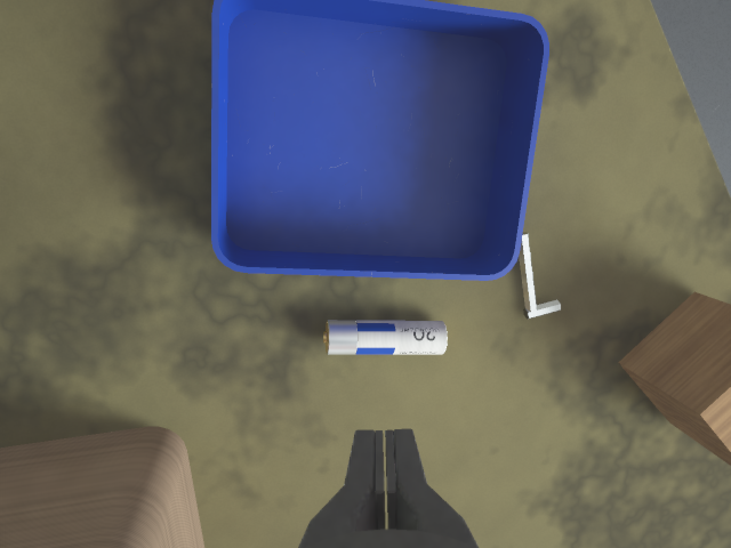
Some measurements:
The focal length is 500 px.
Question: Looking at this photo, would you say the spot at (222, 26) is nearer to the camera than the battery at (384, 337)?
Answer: Yes.

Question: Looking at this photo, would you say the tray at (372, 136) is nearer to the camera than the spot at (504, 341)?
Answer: Yes.

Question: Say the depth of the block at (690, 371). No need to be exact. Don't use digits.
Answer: Twenty-one centimetres.

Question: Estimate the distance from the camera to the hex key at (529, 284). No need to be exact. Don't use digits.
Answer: Twenty-two centimetres.

